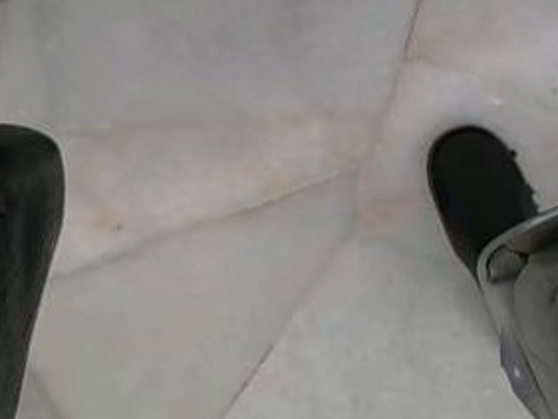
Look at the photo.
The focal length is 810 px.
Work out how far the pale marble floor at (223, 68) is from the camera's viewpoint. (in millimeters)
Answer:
653 mm
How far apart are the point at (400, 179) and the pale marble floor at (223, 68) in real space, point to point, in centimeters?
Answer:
16.9 cm
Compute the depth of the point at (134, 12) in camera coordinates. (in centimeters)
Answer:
65.5 cm
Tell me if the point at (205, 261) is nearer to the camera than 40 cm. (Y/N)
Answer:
N
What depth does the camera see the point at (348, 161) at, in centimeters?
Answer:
65.2 cm
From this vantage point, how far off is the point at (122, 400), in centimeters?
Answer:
71.4 cm
